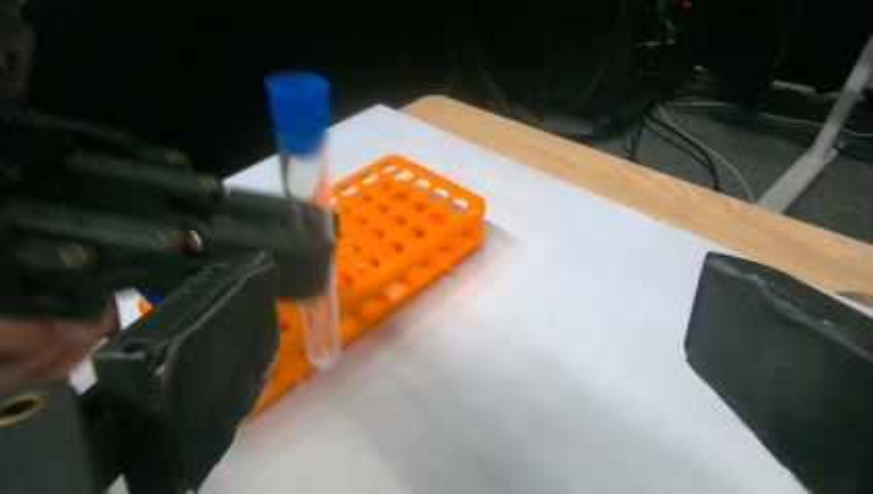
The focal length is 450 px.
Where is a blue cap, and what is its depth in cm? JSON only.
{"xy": [299, 89], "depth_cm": 11.9}
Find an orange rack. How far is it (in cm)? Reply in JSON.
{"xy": [410, 215], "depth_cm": 35.2}
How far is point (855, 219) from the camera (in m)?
1.210
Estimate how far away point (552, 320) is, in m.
0.321
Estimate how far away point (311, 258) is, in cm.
14.1
